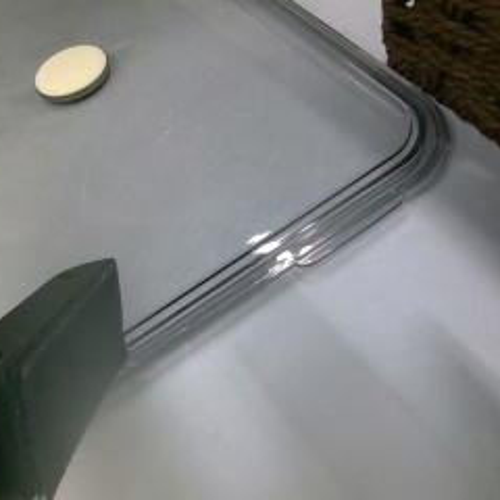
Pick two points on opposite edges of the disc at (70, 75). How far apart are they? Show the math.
Actual size ≈ 3.6 cm
Edge pixels: (37, 86), (110, 62)
Size in the image = √((110 - 37)² + (86 - 62)²) = 77 px
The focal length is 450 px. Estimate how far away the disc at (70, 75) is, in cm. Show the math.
Distance = focal length × actual size / size in the image = 450 × 3.6 / 77 = 21.0 cm
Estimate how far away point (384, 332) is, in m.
0.128
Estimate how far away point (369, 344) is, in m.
0.127
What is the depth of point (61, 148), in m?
0.191
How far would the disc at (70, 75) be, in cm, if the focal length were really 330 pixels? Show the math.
Distance = focal length × actual size / size in the image = 330 × 3.6 / 77 = 15.4 cm
